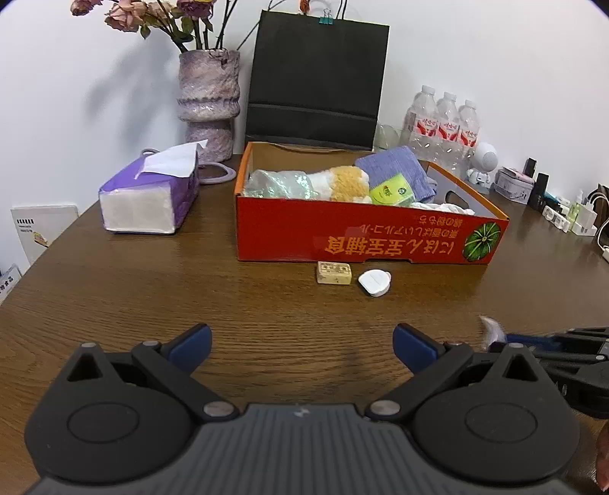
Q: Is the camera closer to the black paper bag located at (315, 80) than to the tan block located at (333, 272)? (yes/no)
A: no
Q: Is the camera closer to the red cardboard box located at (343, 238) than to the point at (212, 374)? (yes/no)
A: no
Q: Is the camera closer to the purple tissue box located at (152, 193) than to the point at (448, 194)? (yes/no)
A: yes
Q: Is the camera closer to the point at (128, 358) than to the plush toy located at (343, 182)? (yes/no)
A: yes
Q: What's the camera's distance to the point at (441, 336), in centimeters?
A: 22.0
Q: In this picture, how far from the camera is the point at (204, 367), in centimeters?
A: 17.8
